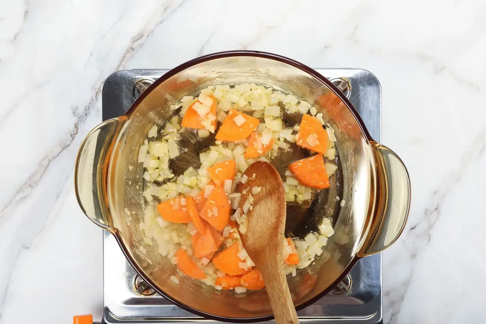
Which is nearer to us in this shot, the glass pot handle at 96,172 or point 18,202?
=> Should be the glass pot handle at 96,172.
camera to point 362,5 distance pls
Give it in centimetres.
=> Maybe 51 cm.
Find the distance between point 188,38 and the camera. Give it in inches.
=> Point 188,38 sits about 20 in away.
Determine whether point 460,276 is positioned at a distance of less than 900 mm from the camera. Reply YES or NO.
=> YES.
